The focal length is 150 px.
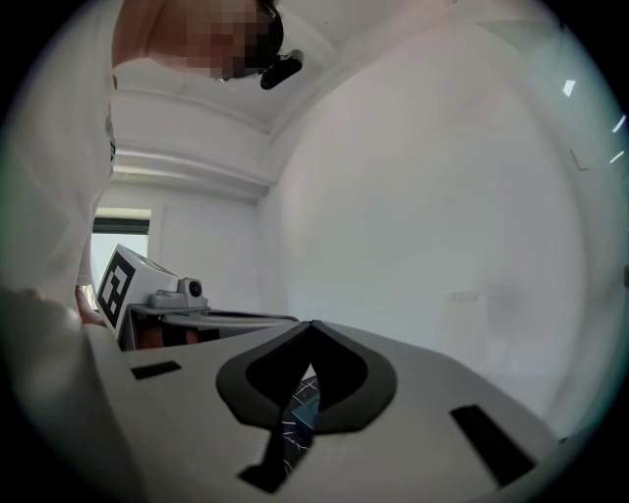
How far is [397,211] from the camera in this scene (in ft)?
1.94

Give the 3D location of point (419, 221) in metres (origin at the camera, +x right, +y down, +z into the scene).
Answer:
(0.423, -0.115, 0.529)

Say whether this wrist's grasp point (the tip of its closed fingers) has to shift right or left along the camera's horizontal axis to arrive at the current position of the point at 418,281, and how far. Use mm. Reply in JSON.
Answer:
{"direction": "right", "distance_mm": 425}

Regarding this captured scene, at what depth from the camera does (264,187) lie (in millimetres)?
1362

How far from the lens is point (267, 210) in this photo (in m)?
1.39

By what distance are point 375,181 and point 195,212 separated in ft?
4.84

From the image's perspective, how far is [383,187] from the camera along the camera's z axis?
63.1 centimetres

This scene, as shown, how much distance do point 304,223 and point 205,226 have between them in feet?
3.11

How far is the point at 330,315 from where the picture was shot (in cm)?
84.2

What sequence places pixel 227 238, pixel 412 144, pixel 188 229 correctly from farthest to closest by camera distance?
pixel 227 238, pixel 188 229, pixel 412 144

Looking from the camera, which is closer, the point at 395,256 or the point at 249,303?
the point at 395,256

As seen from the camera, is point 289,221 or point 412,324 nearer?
point 412,324

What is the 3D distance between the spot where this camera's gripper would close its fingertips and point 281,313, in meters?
1.23

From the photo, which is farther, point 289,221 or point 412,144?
point 289,221

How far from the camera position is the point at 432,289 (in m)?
0.48

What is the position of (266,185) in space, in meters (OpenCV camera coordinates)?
(-0.464, -0.618, 1.319)

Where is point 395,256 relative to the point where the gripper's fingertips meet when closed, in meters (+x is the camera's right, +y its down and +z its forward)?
(0.355, -0.022, 0.493)

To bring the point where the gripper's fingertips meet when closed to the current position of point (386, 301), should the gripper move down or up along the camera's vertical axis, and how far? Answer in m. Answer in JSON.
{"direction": "down", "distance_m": 0.181}

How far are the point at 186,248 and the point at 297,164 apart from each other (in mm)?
1180

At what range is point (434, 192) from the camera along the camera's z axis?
47.6 centimetres

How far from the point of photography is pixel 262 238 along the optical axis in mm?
1435

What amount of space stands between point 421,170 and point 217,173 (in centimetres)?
136.5

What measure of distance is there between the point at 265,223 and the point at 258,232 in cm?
15.6

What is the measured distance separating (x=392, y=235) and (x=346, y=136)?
0.67 m

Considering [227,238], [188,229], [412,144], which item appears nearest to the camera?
[412,144]

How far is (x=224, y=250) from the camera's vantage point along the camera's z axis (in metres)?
1.28

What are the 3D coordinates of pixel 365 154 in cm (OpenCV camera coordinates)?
(26.4, -50.5, 68.9)
